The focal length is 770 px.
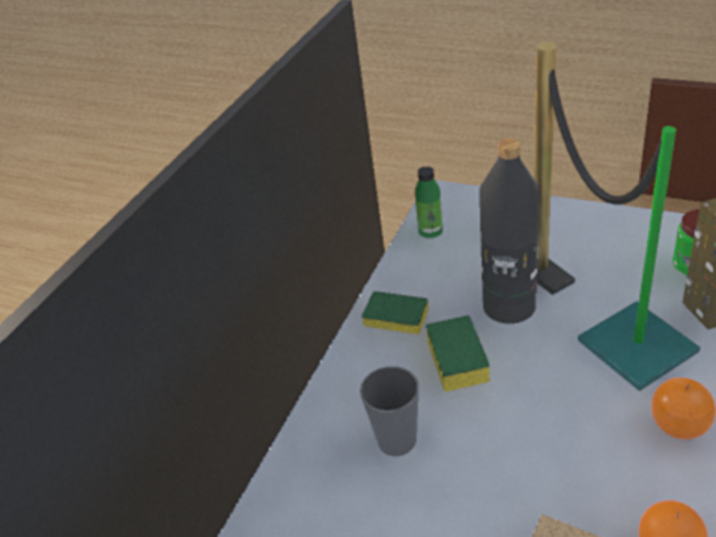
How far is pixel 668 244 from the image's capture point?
4.356 ft

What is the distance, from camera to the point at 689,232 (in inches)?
47.56

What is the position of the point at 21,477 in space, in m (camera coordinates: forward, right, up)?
(0.858, -0.357, -0.223)

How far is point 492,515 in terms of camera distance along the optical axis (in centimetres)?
98.3

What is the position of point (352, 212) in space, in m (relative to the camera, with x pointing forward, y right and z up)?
(1.561, -0.010, 0.112)

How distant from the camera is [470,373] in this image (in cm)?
112.5

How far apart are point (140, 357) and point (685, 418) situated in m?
0.705

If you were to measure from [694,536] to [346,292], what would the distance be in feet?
2.902

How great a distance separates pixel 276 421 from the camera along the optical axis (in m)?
1.402

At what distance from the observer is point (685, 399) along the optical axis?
3.233ft

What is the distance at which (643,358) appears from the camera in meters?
1.122

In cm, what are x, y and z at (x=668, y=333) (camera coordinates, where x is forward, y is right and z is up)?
(115.3, 47.4, -9.9)

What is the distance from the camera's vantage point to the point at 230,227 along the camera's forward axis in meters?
1.152

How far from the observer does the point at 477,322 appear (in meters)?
1.244
